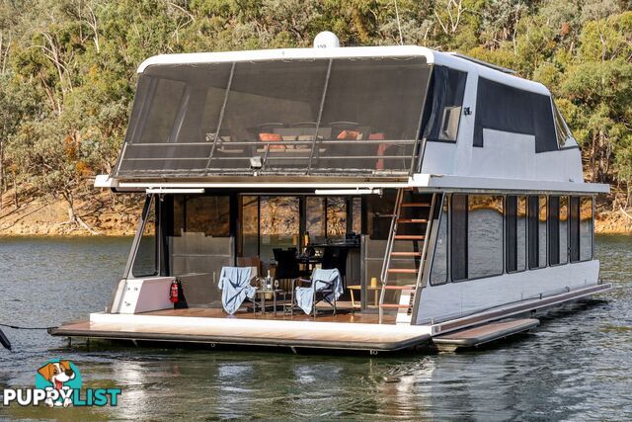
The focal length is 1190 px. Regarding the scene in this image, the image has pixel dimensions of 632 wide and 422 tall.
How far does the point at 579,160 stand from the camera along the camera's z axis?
25234 millimetres

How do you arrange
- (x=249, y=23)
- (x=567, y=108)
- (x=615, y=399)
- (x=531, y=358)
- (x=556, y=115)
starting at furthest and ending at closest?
(x=249, y=23) > (x=567, y=108) > (x=556, y=115) > (x=531, y=358) > (x=615, y=399)

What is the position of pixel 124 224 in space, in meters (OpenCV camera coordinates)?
(-9.95, 0.72, 62.06)

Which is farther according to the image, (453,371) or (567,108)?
(567,108)

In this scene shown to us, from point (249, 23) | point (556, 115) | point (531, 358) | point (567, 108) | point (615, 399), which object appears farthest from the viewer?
point (249, 23)

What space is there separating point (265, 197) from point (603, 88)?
42321 mm

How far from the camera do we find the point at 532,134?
22.1 metres

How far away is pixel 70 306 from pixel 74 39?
54399 millimetres

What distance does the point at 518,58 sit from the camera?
6200 centimetres

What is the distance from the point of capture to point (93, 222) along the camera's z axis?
62.4m

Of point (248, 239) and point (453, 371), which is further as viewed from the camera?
point (248, 239)

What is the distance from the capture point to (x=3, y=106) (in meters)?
64.9

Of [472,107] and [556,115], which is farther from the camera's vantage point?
[556,115]

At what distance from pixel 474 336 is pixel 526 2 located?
64.2 m

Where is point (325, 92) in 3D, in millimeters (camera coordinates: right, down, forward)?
(139, -1755, 17656)

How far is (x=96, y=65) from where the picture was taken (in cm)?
6812

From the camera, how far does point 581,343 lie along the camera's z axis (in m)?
19.5

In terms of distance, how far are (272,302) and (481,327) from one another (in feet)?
11.9

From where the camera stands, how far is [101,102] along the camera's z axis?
62875mm

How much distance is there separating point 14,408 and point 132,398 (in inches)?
54.7

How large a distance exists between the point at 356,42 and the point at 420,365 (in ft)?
187

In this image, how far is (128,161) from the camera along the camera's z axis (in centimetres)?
1822

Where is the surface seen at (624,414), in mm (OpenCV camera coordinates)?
(3569, 2353, 13789)
